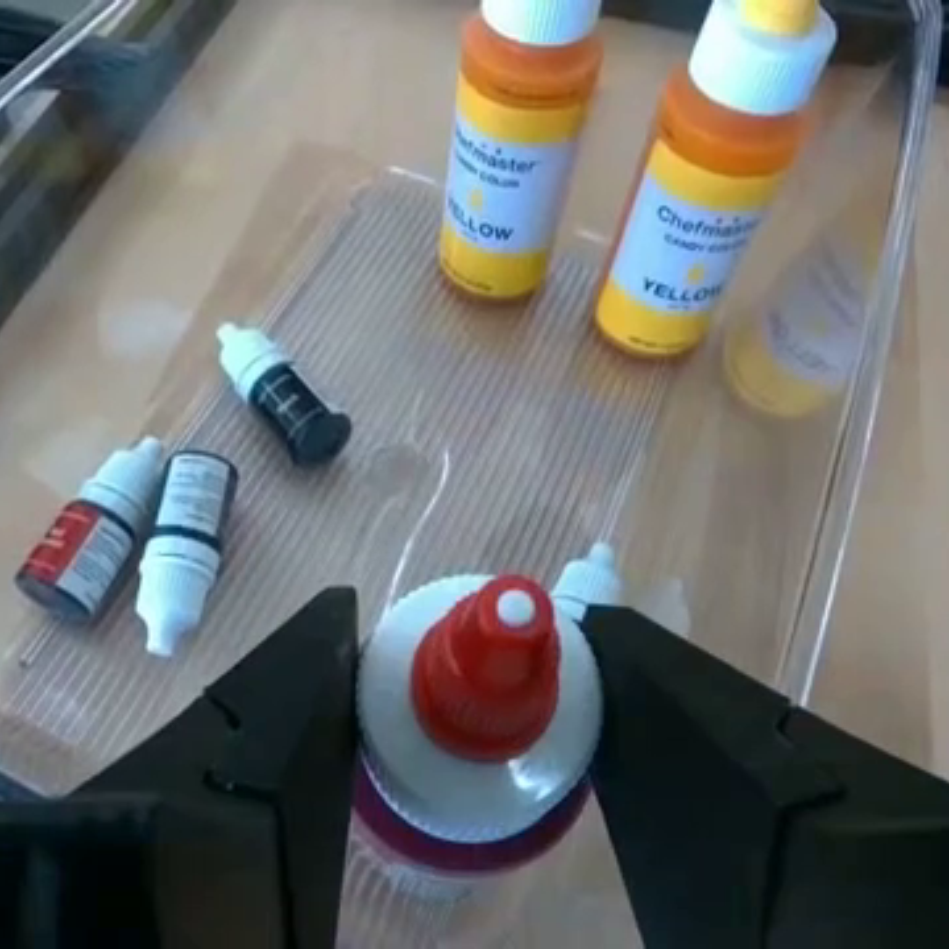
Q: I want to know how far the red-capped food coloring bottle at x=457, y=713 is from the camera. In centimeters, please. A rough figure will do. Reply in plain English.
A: It's roughly 8 centimeters from the lens.
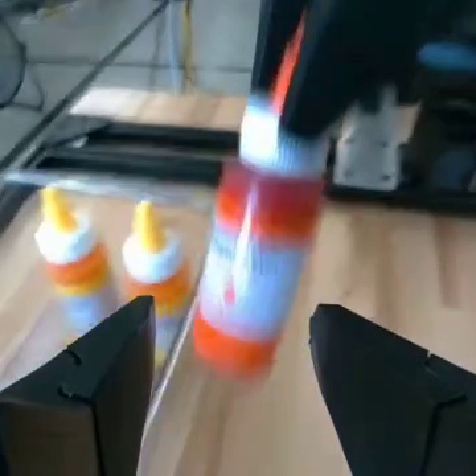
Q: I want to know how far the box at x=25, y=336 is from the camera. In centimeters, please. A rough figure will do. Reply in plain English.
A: It's roughly 28 centimeters from the lens.
